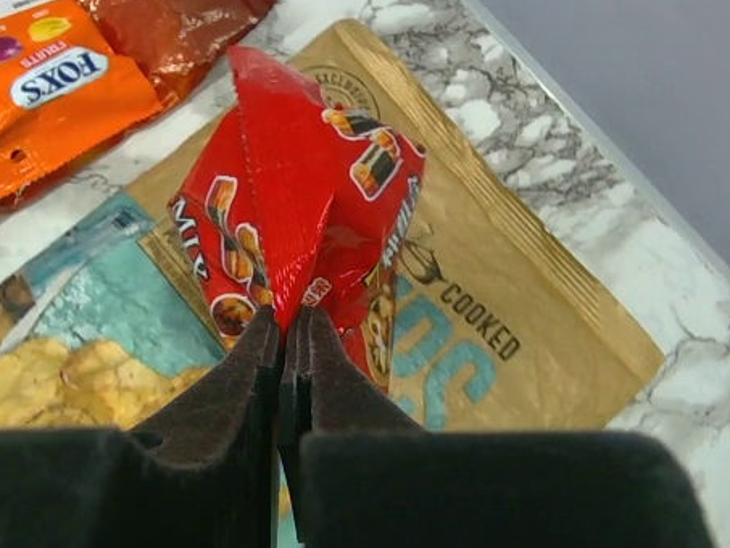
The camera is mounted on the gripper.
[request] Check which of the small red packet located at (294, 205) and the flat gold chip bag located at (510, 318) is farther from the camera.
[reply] That would be the flat gold chip bag.
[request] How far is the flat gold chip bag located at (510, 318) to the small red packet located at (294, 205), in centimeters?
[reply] It comes to 16.4 cm.
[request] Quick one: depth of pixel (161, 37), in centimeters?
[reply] 27.2 cm from the camera.
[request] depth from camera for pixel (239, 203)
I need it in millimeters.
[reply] That's 141 mm.
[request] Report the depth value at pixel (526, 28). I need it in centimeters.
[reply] 34.5 cm, roughly.
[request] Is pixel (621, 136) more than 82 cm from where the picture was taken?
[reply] no
